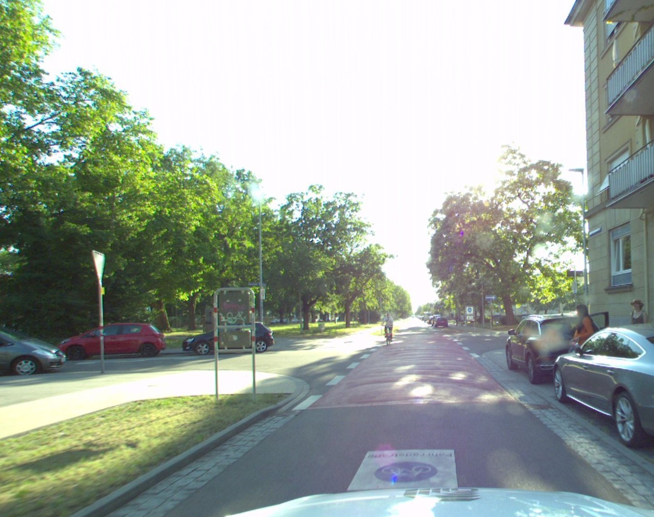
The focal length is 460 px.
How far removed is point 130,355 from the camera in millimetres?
23679

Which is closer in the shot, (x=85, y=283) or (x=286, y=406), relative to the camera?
(x=286, y=406)

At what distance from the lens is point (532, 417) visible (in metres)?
6.20

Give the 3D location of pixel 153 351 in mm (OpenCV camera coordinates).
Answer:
(-7186, 4083, 21825)

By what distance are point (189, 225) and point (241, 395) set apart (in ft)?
85.1

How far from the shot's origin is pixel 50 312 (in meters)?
26.8

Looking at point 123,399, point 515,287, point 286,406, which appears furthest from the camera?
point 515,287

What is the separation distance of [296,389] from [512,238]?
36.2 metres

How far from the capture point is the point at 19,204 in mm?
27652

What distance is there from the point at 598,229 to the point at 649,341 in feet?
45.8

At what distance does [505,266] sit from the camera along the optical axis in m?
40.4

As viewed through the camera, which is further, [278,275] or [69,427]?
[278,275]

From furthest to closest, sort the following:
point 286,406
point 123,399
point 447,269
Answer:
point 447,269, point 123,399, point 286,406

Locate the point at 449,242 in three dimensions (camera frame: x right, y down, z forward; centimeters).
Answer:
(1071, -149, 3860)

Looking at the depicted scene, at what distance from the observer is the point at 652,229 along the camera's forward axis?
12.4m

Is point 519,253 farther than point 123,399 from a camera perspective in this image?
Yes

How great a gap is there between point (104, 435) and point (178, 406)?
6.93 ft

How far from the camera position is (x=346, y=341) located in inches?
1132

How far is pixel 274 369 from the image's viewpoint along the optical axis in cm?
1516

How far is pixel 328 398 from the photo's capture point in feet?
30.3

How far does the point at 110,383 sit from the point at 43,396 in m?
2.01

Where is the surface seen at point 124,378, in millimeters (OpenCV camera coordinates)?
(-5303, 3299, 13845)

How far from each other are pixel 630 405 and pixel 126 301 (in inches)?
1106
